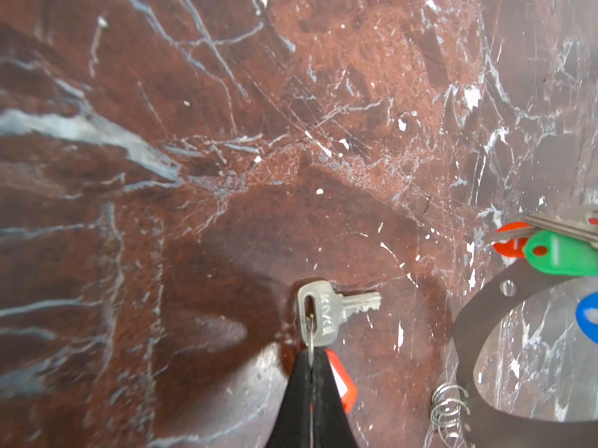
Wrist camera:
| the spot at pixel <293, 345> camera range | 0.112 m |
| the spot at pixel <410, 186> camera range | 0.143 m |
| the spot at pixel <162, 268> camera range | 0.086 m |
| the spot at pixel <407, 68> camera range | 0.136 m |
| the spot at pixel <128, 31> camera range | 0.077 m |
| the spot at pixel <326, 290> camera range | 0.116 m |
